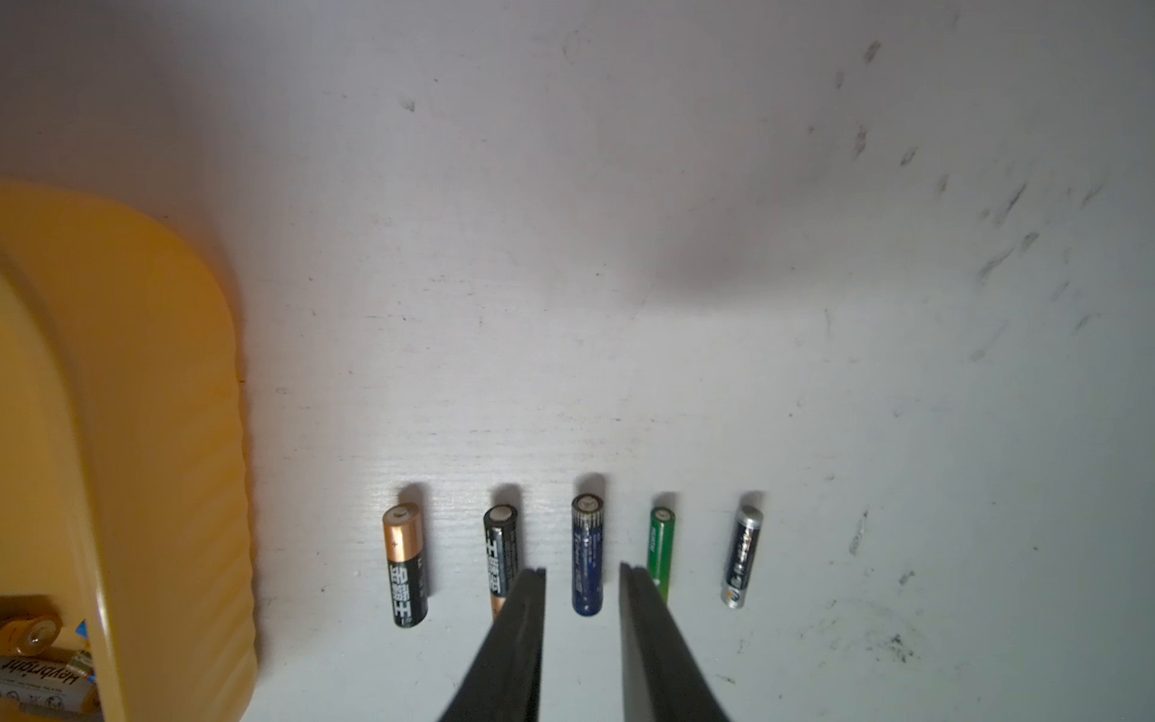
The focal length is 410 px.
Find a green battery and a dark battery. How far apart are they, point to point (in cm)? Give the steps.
Green battery: pixel (659, 517), depth ≈ 16.5 cm
Dark battery: pixel (748, 520), depth ≈ 16.6 cm
Offset in the image plane ≈ 3.6 cm
Depth offset = 16.6 - 16.5 = 0.1 cm
Total distance = √(offset in the image plane² + depth offset²) = √(3.6² + 0.1²) = 3.6 cm
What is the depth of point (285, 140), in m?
0.134
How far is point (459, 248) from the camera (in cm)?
14.4
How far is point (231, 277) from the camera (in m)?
0.145
